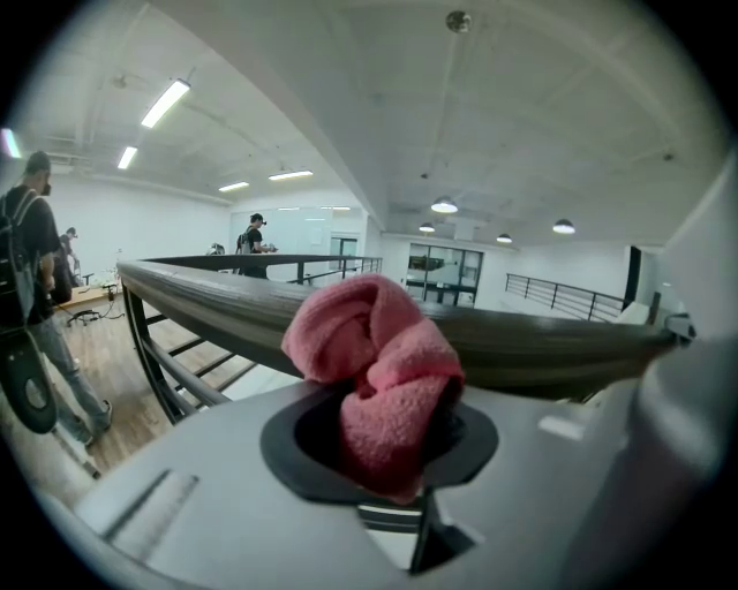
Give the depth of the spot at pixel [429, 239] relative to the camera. 6.96 metres.
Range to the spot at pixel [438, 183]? 4.46 metres.
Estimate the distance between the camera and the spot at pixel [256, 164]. 3.86 metres.
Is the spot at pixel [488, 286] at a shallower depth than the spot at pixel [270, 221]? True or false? False.
